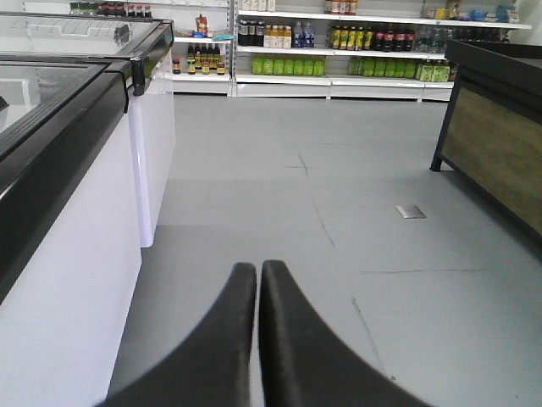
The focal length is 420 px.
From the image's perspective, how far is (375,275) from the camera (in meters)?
1.626

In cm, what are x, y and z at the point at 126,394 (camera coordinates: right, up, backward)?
(-1.9, -3.0, -6.1)

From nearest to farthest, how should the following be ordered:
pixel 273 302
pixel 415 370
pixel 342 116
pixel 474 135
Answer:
pixel 273 302
pixel 415 370
pixel 474 135
pixel 342 116

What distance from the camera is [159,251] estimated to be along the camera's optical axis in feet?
5.538

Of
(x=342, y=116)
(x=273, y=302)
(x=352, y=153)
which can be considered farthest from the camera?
(x=342, y=116)

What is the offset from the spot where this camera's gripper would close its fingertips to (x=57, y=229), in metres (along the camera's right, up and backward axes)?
(-0.241, -0.022, -0.377)

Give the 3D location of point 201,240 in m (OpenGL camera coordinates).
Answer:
(-0.253, -0.233, -1.771)

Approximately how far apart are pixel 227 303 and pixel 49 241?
0.451 meters

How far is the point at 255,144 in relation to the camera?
9.206ft

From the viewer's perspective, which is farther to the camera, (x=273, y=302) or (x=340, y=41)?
(x=340, y=41)

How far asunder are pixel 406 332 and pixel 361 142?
1.804m

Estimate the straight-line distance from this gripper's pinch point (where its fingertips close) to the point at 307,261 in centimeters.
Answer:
159.8

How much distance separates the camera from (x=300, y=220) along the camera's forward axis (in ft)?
6.437

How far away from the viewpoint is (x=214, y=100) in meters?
3.733

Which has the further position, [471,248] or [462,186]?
[462,186]

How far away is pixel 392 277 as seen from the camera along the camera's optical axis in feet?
5.318

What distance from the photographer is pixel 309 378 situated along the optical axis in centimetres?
6.7

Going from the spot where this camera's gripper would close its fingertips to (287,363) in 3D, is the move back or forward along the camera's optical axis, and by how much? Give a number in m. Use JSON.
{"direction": "back", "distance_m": 0.046}

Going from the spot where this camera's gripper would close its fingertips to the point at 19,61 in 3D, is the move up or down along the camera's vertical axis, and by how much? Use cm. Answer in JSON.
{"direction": "up", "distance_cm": 28.5}

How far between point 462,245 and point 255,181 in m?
1.061

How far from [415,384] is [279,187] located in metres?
1.238

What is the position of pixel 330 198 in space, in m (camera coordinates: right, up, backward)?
(0.363, -0.071, -2.177)

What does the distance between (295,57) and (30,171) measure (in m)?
3.803

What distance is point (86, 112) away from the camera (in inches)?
23.06

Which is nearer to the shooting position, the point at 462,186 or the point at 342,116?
the point at 462,186

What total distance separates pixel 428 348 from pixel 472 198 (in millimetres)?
1197

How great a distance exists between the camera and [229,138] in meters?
2.880
